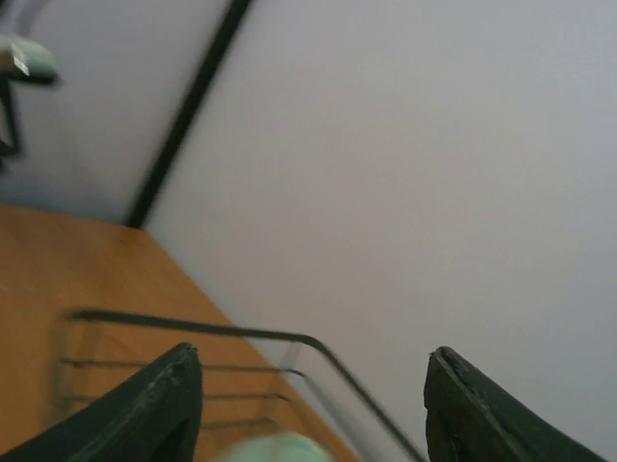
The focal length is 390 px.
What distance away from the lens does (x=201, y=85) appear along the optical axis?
74.1 cm

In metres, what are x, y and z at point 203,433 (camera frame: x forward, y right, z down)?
(0.365, -0.099, 0.192)

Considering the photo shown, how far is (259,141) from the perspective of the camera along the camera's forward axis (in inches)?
24.96

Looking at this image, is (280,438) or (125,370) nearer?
(280,438)

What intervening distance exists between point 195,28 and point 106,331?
0.571 m

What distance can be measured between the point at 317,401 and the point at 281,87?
47.4cm

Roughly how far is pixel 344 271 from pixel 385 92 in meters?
0.245

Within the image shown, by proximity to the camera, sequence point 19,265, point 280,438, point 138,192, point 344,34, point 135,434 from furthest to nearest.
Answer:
1. point 138,192
2. point 344,34
3. point 19,265
4. point 280,438
5. point 135,434

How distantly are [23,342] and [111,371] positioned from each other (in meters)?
0.082

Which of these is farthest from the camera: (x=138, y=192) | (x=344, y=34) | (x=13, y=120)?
(x=138, y=192)

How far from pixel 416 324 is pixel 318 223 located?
0.189m

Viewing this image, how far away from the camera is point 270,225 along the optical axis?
593 millimetres

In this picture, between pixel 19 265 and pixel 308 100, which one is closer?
pixel 19 265

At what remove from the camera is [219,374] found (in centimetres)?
46.2

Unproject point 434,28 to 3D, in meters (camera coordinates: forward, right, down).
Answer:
(0.483, 0.160, -0.258)

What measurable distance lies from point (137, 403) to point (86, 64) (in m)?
0.725

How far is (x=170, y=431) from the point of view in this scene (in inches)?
3.08

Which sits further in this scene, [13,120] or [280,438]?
[13,120]

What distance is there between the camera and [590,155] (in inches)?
14.62

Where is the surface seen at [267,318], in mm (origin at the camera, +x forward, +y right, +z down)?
(570, -60, 128)

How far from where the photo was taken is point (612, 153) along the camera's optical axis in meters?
0.362

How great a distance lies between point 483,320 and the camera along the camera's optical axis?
405mm

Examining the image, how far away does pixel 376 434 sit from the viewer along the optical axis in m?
0.452
